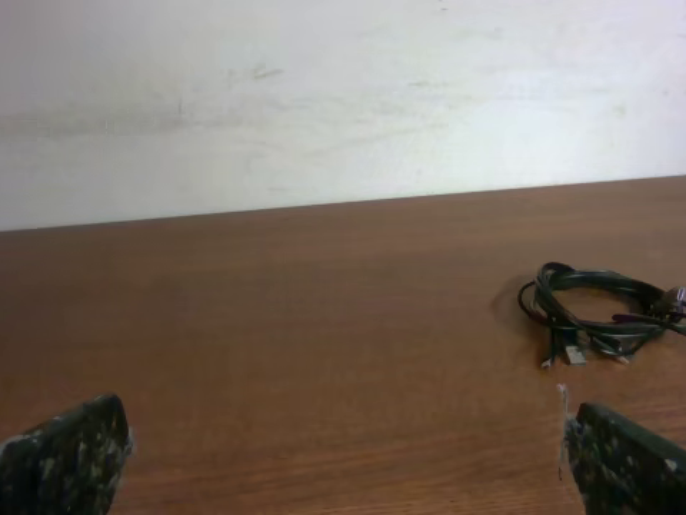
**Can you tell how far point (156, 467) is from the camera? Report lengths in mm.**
The camera is 288 millimeters from point (156, 467).

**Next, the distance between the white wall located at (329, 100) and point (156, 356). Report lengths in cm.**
Roughly 36.1 centimeters in a straight line.

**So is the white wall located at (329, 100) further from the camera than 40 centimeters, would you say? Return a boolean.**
true

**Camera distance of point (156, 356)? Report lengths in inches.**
Roughly 15.0 inches from the viewpoint.

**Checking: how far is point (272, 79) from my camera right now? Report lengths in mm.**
It's 558 millimeters away.

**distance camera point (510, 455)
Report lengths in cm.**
27.6 centimeters, roughly.

